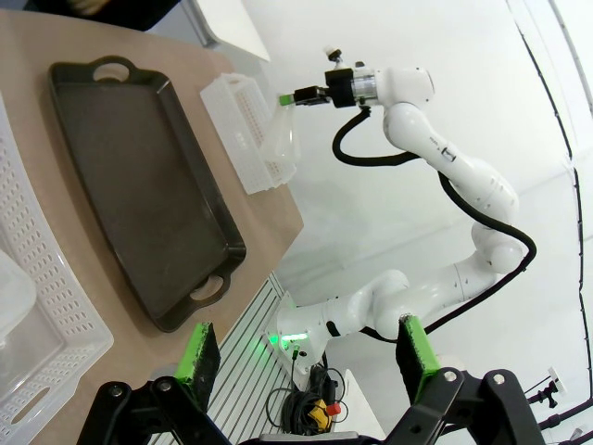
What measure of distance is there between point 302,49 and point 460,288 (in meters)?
1.281

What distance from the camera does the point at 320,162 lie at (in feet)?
5.711

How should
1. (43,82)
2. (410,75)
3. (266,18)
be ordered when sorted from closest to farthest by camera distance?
(43,82)
(410,75)
(266,18)

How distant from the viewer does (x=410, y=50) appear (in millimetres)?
1412

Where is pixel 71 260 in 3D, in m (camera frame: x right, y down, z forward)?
(-0.252, 0.039, 0.320)

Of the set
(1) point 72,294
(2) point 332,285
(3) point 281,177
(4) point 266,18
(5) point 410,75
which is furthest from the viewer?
(2) point 332,285

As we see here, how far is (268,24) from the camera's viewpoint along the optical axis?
143.7cm

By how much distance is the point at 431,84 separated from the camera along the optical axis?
63.8cm

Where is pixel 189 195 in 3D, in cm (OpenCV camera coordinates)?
(-18.6, -5.4, 56.9)

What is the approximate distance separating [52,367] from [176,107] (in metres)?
0.485

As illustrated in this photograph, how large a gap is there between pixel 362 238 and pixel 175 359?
5.111 feet

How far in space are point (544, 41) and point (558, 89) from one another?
27.5cm

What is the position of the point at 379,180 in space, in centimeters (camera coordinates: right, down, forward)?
(44.0, -24.0, 172.4)

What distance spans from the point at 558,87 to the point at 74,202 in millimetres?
2083

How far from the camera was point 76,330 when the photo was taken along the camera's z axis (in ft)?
0.855

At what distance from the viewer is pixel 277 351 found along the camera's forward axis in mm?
959

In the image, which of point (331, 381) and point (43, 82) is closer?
point (43, 82)

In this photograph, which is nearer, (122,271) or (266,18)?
(122,271)

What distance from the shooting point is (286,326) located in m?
0.993

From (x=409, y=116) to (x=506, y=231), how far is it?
339 millimetres

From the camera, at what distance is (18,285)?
0.193 m

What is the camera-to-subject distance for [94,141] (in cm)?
39.8

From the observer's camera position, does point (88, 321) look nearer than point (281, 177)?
Yes
